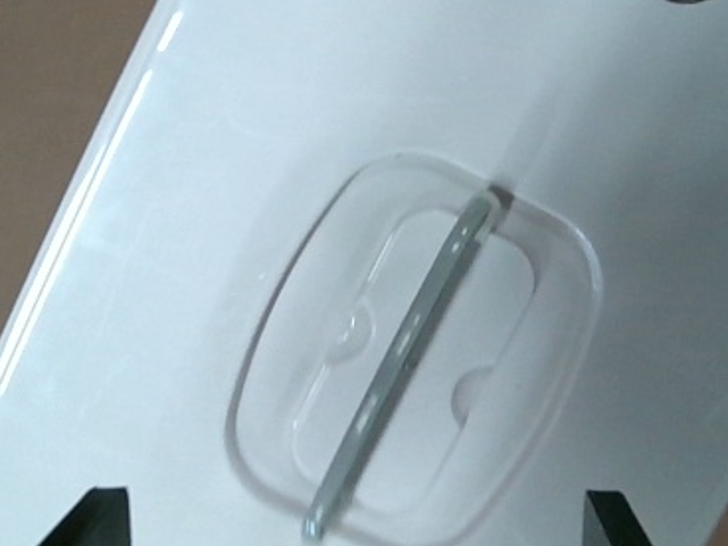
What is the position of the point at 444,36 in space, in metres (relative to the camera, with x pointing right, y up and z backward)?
(0.026, 0.076, -0.240)

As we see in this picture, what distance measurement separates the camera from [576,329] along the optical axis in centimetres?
25.7

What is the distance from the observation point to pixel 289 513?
0.882 ft

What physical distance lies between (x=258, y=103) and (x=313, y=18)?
3.2 cm

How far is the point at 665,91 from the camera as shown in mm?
242

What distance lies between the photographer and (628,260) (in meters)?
0.252

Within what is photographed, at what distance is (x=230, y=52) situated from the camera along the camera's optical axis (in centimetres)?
24.3

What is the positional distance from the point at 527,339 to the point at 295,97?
111 mm

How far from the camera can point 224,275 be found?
256mm

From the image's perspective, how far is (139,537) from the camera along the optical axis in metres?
0.271

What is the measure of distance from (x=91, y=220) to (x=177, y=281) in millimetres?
34

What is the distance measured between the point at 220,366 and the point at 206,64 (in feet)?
0.325

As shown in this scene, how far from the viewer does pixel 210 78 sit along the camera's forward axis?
0.245m

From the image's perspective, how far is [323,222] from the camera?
0.829ft

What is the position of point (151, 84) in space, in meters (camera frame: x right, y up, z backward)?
(-0.068, 0.061, -0.247)

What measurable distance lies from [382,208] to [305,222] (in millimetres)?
26

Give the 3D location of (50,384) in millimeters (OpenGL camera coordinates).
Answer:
(-104, -37, -265)

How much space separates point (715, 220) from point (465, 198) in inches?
3.32
